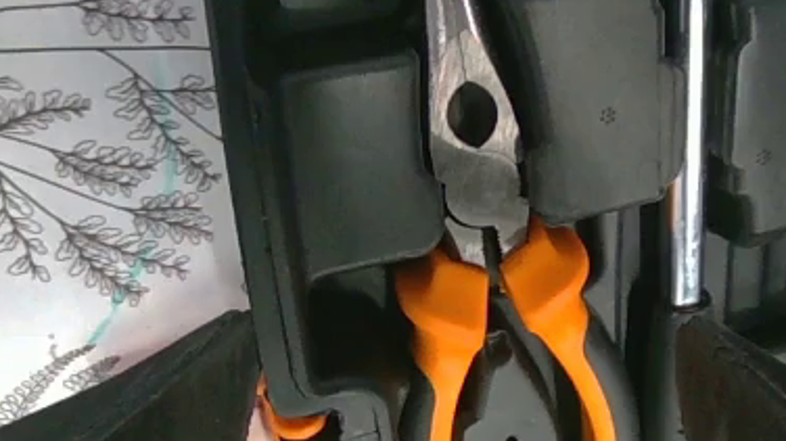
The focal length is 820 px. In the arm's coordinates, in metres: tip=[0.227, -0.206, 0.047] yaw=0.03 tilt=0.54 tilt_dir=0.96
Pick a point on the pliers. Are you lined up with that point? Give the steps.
Pliers: pixel (492, 226)
Where the gripper would land: (444, 294)
Offset right in the picture ≈ 0.010 m
Offset up in the picture ≈ 0.012 m
Picture right, in the arm's axes = (cos(yaw), sin(yaw)) = (cos(0.03), sin(0.03)) = (1.000, 0.030)
Picture up, in the arm's axes = (-sin(yaw), cos(yaw)) = (-0.030, 1.000)
Move = offset right × picture right + offset up × picture up = 0.010 × (1.000, 0.030) + 0.012 × (-0.030, 1.000) = (0.010, 0.012) m
New position = tip + move = (0.227, -0.206) + (0.010, 0.012) = (0.237, -0.194) m
Distance to move = √(0.010² + 0.012²) = 0.016 m
Lined up (within 0.02 m)? 0.016 < 0.02, so yes
